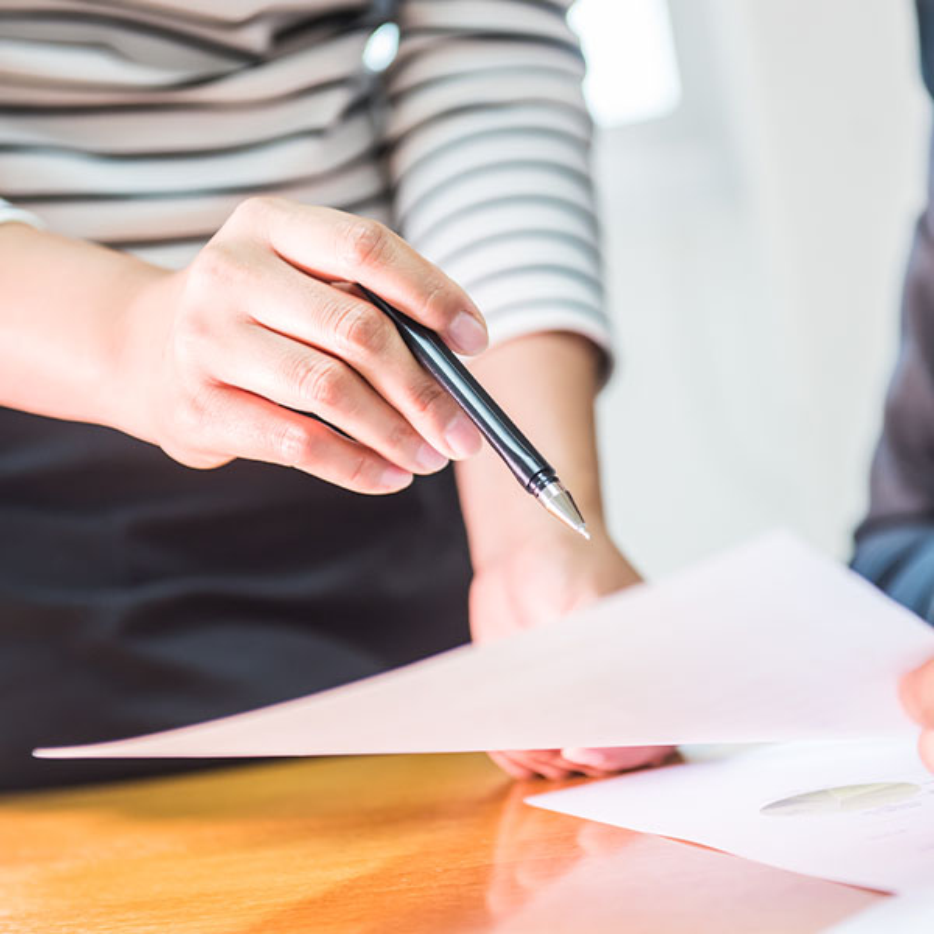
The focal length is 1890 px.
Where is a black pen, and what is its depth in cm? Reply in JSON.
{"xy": [484, 414], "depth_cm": 62.3}
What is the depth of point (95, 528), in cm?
87.8
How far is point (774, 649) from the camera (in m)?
0.57
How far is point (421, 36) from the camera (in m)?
0.93
